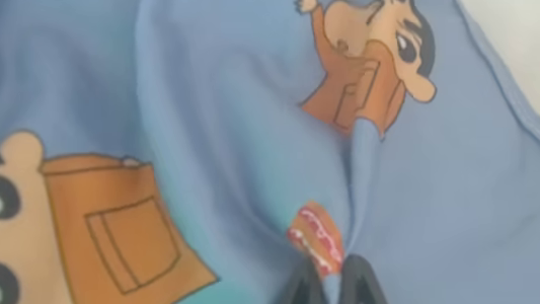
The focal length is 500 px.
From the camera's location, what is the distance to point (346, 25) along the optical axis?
12.0cm

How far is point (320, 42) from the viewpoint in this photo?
4.69 inches

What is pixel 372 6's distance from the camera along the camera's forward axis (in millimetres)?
123

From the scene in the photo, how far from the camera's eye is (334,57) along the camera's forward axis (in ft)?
0.39

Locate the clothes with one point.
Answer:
[4,30]

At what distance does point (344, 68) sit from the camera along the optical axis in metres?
0.12

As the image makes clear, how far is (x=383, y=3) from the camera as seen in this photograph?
0.12 m

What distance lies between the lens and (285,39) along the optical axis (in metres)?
0.12
